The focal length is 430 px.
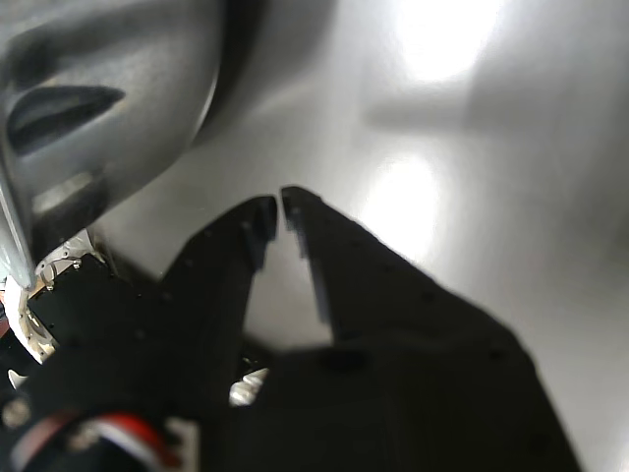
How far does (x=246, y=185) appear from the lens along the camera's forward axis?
7.44 inches

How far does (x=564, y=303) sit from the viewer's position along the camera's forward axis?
12.4 centimetres

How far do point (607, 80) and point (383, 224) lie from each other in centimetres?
9.9

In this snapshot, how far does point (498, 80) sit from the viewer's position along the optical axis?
10.1cm

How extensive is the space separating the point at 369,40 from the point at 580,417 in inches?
7.11

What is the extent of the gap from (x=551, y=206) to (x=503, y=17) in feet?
0.192

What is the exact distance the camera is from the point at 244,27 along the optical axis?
141 mm

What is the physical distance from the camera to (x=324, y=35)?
125 millimetres

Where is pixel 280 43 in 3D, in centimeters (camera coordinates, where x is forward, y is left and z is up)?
(13.7, 0.8, 6.9)

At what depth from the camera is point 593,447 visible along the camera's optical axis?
0.146 meters

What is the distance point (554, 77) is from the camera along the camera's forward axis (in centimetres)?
9.0

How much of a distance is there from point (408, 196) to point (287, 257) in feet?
0.246

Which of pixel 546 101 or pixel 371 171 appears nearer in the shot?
pixel 546 101

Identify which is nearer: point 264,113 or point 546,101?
point 546,101

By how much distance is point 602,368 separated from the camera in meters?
0.124

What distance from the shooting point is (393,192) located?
146 millimetres

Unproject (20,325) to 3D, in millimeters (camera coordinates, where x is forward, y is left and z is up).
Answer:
(283, 241, -74)

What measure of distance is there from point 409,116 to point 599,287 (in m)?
0.087

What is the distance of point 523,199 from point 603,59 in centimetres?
5.4

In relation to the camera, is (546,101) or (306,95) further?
(306,95)

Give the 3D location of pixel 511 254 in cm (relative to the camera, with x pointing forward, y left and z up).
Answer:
(12.9, -7.0, -0.5)
